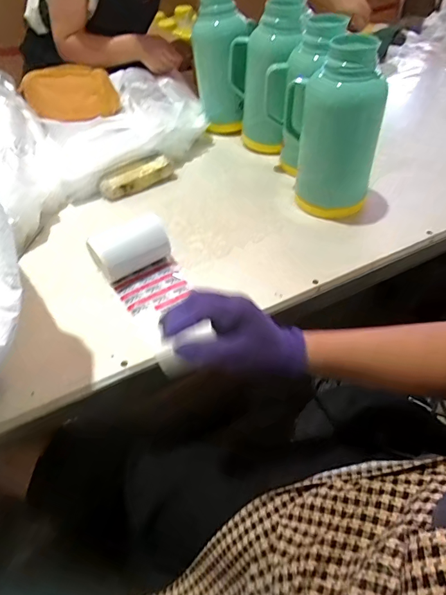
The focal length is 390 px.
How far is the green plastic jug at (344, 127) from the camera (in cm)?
65.8
